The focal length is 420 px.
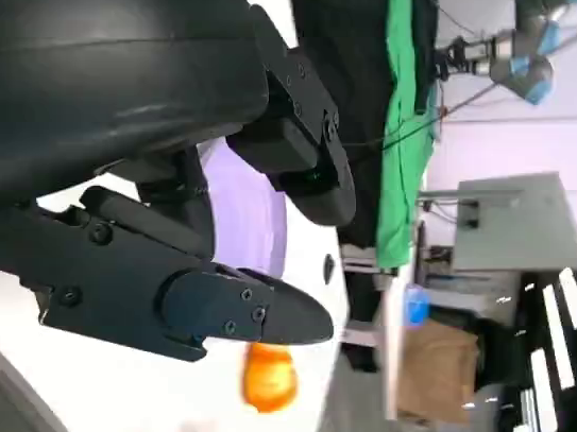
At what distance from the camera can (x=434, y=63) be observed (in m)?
1.26

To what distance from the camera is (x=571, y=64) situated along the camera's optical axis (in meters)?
1.85

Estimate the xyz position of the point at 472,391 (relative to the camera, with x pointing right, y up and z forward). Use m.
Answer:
(0.567, -0.545, 1.289)

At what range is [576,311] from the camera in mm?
4846

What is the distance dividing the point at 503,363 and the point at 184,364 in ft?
6.80

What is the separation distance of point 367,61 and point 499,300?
7101 millimetres

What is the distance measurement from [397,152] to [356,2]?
1.012 feet

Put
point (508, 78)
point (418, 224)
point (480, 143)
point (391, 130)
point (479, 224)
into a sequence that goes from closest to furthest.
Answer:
1. point (391, 130)
2. point (508, 78)
3. point (479, 224)
4. point (418, 224)
5. point (480, 143)

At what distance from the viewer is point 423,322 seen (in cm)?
154.9

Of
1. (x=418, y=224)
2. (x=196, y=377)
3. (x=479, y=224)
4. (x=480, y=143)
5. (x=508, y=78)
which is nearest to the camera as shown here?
(x=196, y=377)

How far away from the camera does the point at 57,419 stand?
234 mm

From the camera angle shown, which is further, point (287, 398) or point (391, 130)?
point (391, 130)

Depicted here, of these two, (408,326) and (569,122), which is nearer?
(408,326)

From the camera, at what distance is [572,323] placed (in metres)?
4.88

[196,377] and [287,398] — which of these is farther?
[287,398]

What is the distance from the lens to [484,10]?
6.154 ft

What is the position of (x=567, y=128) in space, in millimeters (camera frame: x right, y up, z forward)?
(1300, 407, 1978)

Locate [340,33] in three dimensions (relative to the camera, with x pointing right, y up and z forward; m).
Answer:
(0.097, 0.343, 0.790)

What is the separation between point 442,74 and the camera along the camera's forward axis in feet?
4.32

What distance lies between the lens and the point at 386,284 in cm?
115.9

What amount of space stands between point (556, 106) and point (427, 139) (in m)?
0.89

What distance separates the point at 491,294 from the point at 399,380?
21.161 feet

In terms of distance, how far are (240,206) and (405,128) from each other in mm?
648
